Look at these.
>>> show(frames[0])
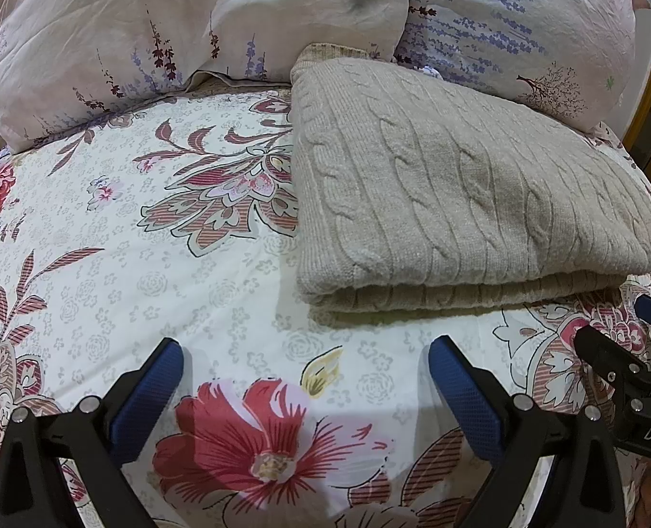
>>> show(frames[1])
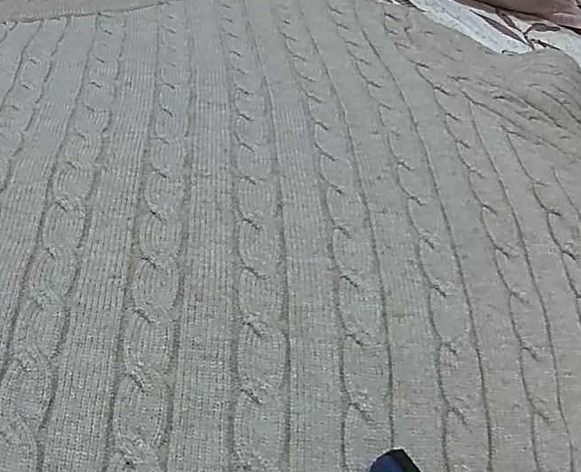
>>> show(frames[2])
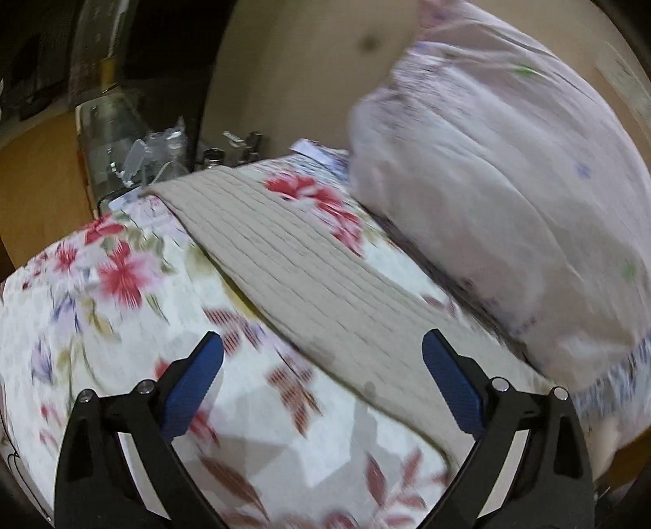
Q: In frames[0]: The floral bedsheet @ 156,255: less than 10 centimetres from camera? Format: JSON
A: {"result": false}
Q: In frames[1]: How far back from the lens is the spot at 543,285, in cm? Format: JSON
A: {"result_cm": 16.8}
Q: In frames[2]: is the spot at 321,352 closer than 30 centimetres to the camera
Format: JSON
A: {"result": true}
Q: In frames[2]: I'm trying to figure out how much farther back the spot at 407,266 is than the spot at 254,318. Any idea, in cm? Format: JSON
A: {"result_cm": 9.2}
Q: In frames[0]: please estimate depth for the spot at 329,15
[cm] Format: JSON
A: {"result_cm": 19.9}
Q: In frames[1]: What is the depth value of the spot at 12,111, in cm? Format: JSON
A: {"result_cm": 16.8}
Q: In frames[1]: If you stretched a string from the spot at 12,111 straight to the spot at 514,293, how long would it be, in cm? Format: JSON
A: {"result_cm": 17.4}
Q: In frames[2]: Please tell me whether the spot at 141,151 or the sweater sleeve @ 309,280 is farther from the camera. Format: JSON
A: {"result": "spot at 141,151"}
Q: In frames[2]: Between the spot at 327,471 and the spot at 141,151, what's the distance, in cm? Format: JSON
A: {"result_cm": 60.9}
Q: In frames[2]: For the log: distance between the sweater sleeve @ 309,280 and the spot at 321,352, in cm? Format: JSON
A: {"result_cm": 5.6}
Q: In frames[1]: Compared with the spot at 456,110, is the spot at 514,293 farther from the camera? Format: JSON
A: {"result": false}
